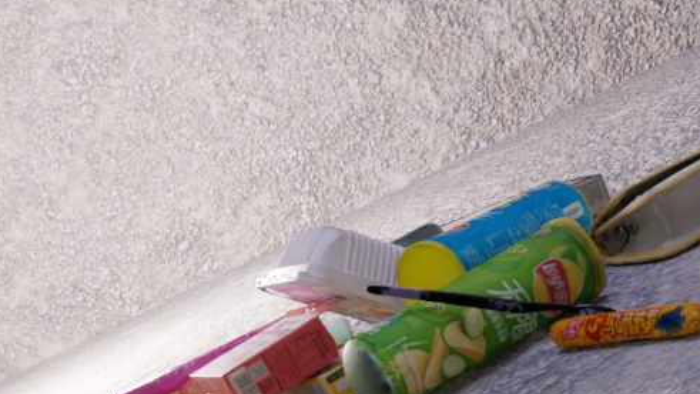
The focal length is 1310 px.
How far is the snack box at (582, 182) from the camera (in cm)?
145.6
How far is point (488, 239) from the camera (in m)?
1.107
